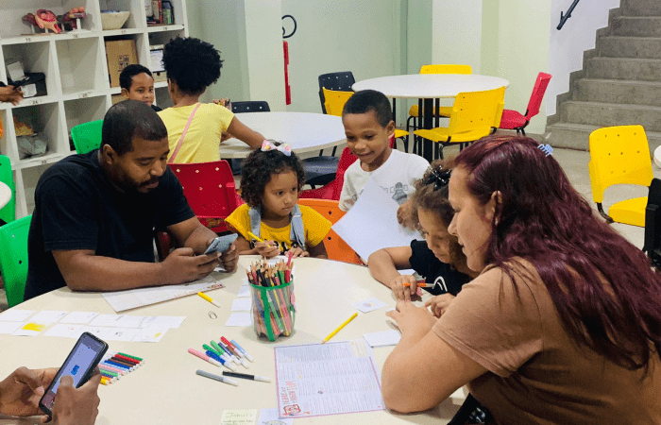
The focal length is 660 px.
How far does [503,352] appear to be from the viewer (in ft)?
3.82

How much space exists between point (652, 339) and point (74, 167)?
5.51 ft

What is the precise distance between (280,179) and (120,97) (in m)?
3.51

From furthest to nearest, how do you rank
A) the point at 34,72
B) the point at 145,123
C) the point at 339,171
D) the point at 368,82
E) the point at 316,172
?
the point at 368,82 > the point at 34,72 > the point at 316,172 > the point at 339,171 > the point at 145,123

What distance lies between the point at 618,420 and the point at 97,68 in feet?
16.0

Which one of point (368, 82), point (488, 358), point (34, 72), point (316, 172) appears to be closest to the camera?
point (488, 358)

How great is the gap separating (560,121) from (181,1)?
4.28 meters

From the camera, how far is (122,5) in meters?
5.41

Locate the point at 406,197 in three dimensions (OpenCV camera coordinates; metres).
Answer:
(0.31, -0.06, 2.70)

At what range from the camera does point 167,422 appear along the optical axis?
1.32 meters

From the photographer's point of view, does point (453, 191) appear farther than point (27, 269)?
No

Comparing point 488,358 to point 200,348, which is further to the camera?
point 200,348

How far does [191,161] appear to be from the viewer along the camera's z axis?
3467 mm

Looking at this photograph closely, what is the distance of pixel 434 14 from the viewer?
7602mm

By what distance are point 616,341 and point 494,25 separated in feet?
22.6

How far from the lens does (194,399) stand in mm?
1394

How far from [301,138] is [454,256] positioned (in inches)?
86.2

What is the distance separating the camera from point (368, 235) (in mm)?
2291

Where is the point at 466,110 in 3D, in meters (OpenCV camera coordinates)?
(1.05, -0.79, 5.11)

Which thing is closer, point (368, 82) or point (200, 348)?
point (200, 348)

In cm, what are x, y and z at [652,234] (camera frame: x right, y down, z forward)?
(143, 10, 293)

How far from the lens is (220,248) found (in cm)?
200

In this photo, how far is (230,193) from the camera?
315 centimetres
